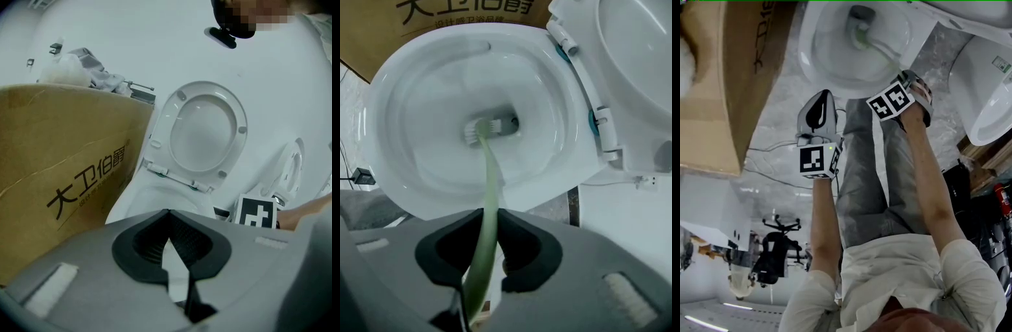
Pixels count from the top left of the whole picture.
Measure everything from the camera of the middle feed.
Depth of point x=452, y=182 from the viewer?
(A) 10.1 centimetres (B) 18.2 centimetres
B
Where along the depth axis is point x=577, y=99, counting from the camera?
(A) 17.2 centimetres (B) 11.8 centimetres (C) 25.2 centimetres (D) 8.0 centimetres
A
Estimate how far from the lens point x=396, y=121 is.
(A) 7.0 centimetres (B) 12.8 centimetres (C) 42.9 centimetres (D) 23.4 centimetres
B
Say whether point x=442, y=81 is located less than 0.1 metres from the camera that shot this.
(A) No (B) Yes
A
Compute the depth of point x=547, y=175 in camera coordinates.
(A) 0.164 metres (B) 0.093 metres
A
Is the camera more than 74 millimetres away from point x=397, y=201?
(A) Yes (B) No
A
